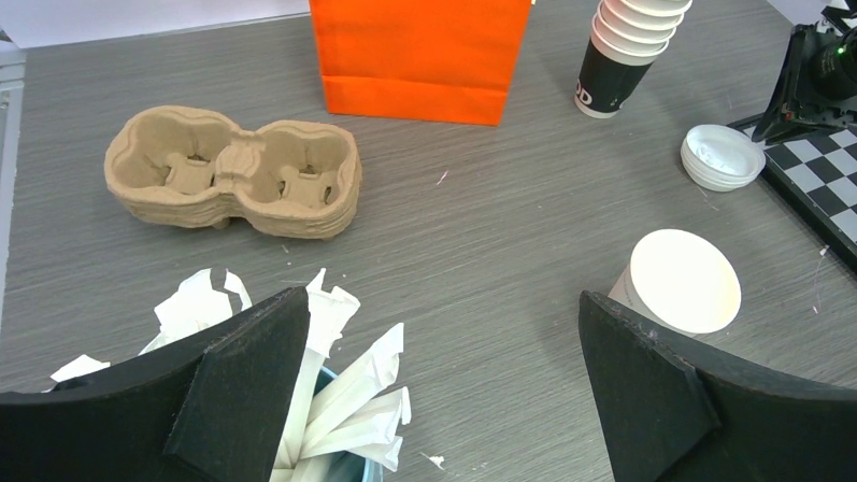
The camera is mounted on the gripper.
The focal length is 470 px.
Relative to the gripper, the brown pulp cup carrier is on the left.
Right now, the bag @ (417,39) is 39.6 centimeters from the gripper tips.
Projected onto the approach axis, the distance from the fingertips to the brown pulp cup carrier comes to 26.0 centimeters.
